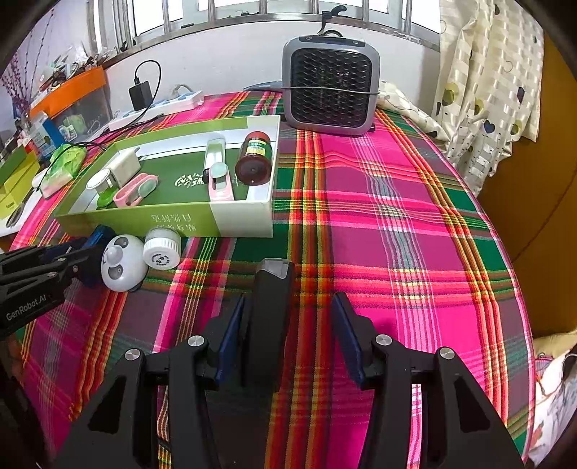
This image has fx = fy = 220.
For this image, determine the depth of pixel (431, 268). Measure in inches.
That's 5.4 in.
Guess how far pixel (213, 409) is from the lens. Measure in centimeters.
I'd say 8.7 cm.
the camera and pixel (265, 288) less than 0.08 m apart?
no
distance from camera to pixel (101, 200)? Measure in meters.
I'd estimate 0.183 m.
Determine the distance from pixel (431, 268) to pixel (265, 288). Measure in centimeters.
It comes to 12.0 cm.
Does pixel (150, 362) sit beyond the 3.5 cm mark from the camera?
yes
